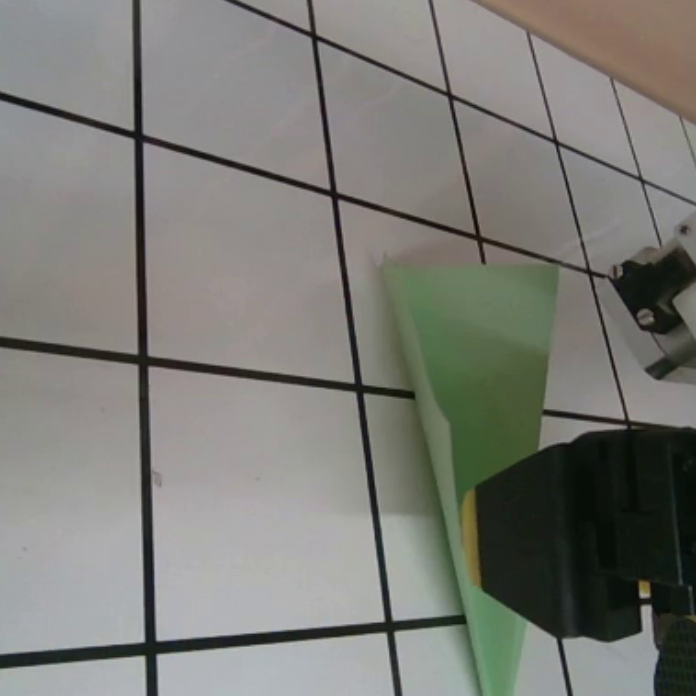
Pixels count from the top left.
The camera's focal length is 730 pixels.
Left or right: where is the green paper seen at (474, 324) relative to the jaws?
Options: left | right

right

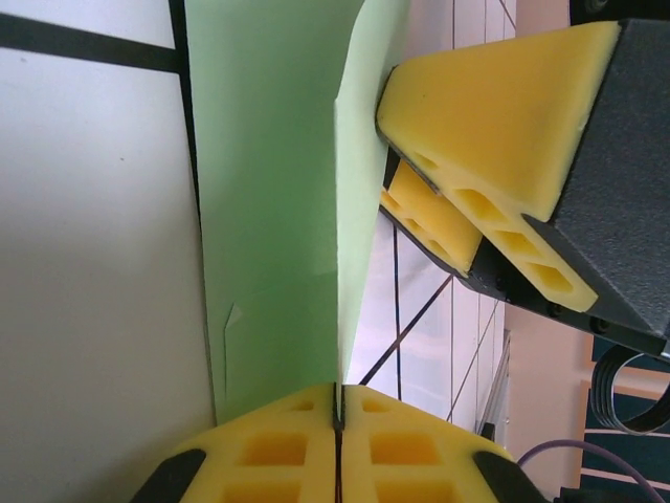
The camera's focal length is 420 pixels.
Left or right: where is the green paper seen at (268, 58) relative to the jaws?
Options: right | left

left

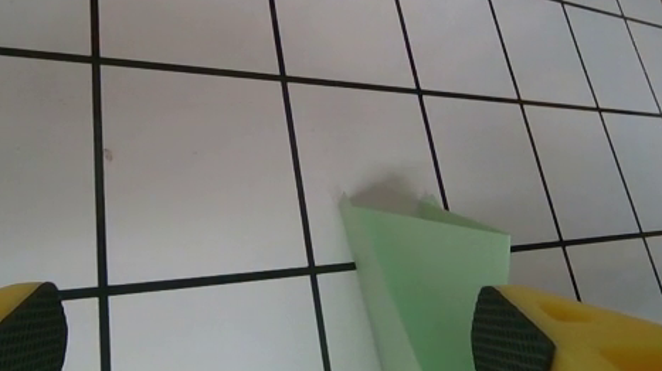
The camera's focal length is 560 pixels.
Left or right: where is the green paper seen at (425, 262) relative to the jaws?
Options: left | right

right

